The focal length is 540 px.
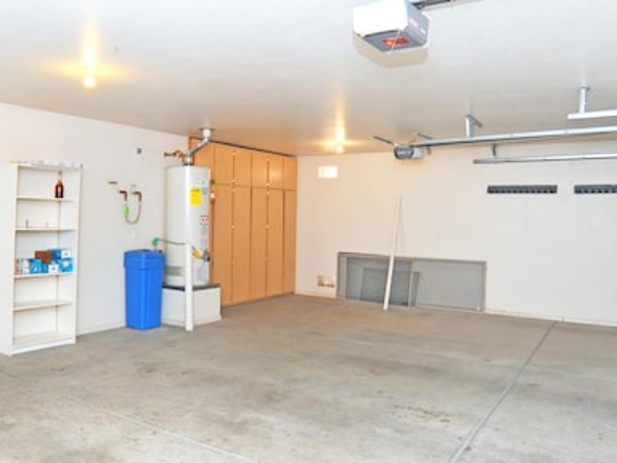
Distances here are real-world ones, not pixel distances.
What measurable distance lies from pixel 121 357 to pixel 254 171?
4.13m

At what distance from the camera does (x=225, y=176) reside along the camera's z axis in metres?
7.73

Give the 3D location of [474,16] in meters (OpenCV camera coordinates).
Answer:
(0.89, -1.15, 2.99)

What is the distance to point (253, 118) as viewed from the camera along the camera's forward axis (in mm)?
5845

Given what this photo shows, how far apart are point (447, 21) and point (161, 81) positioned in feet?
7.41

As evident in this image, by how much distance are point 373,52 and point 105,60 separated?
72.1 inches

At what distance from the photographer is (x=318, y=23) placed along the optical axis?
304 cm

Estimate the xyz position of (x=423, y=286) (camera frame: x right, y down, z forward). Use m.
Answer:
(1.72, 0.84, 8.36)

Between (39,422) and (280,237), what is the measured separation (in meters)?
5.97

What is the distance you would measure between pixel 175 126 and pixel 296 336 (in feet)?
9.26

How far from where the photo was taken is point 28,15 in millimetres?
2823

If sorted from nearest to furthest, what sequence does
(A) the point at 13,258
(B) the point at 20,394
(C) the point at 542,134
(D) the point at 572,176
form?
(B) the point at 20,394
(A) the point at 13,258
(C) the point at 542,134
(D) the point at 572,176

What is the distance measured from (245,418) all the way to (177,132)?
4308 mm

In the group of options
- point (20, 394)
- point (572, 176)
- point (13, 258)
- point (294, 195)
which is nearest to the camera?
point (20, 394)

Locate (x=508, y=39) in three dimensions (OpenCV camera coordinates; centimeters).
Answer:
(120, -116, 337)

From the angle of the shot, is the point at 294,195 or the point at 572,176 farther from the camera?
the point at 294,195

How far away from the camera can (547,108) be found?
17.8ft

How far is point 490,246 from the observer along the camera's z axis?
7952mm

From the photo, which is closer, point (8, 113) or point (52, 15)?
point (52, 15)

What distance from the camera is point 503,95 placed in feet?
16.0

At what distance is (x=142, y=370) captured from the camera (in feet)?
14.8

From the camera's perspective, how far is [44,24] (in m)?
2.97

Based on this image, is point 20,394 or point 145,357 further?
point 145,357
